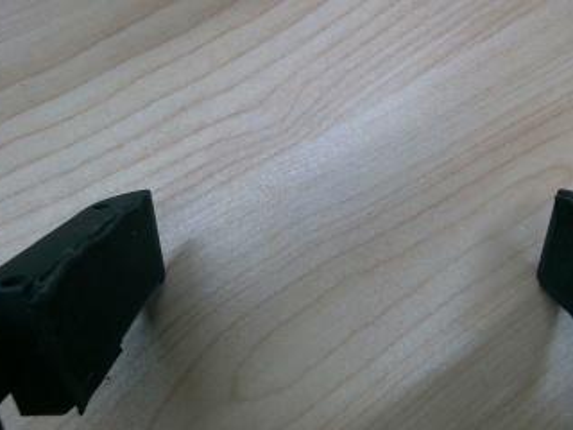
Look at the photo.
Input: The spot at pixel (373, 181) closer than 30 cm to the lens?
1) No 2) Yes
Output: 2)
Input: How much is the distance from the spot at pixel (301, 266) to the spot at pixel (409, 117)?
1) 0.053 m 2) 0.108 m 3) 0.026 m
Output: 1)
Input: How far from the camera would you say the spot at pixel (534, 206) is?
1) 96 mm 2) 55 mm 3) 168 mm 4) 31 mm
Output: 1)
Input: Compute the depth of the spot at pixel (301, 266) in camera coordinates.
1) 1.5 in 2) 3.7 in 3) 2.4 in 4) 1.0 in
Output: 2)
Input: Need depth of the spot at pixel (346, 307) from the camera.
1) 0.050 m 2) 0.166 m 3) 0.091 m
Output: 3)
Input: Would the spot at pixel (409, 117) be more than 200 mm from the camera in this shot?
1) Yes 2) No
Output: 2)
